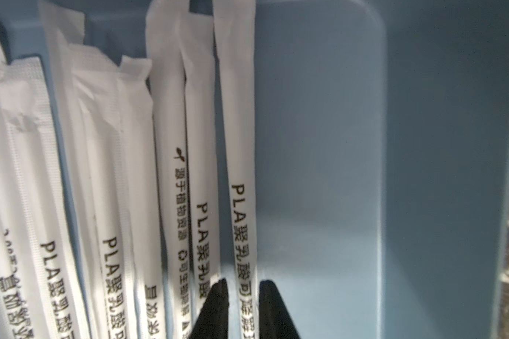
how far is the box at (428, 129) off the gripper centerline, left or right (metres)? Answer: Right 0.063 m.
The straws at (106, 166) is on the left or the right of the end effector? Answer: Left.
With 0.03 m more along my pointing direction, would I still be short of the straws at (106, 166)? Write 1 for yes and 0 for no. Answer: 0
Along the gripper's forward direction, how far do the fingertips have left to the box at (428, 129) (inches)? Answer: Roughly 0.5 in.
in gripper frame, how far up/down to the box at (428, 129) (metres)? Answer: Up 0.057 m.
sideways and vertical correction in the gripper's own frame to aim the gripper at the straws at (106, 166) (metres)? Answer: Left 0.049 m and up 0.042 m.
